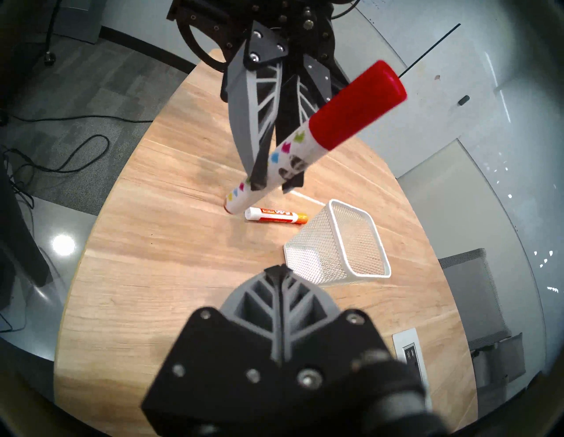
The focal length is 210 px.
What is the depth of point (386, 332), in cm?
37.5
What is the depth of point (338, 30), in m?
1.52
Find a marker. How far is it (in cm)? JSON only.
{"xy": [377, 90], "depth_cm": 6.4}
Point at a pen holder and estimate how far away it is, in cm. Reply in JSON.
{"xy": [337, 249], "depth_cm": 22.4}
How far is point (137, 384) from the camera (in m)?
0.14
